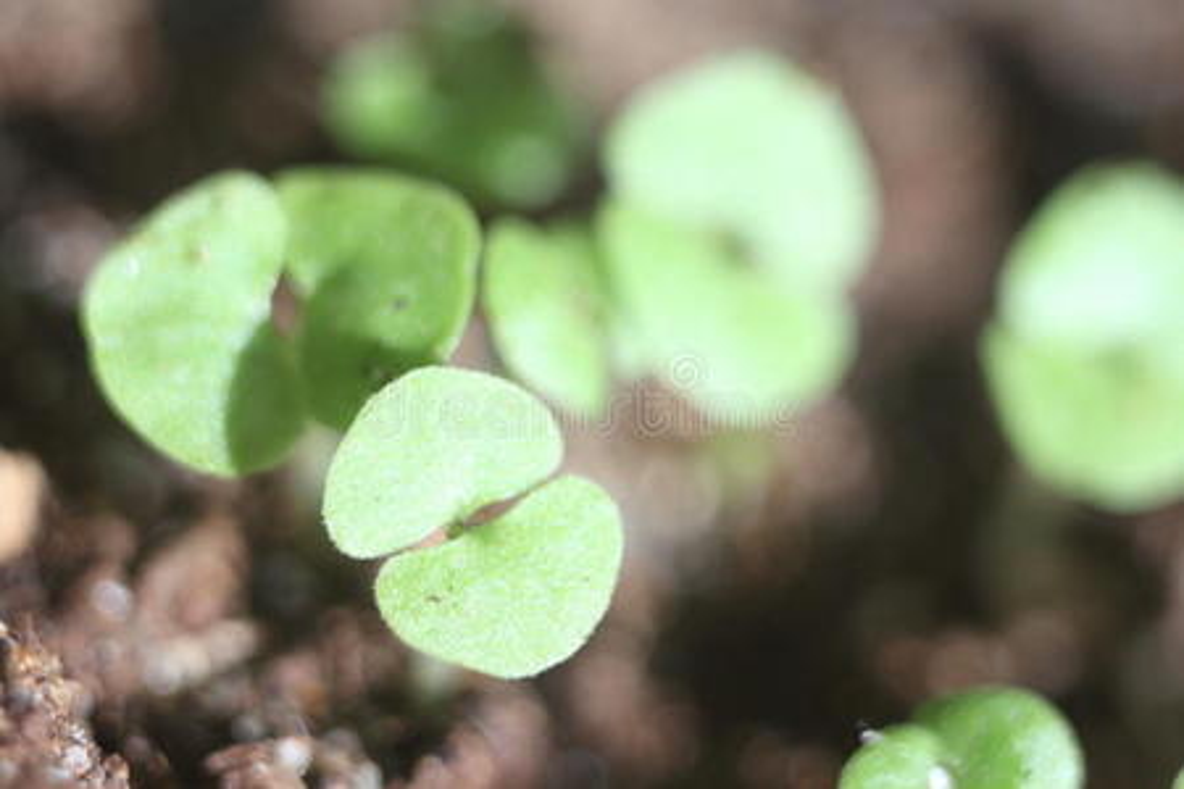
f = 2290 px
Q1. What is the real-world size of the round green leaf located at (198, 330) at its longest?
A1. 1.0 cm.

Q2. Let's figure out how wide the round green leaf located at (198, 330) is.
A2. 0.7 cm.

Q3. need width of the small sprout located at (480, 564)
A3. 1.1 cm.

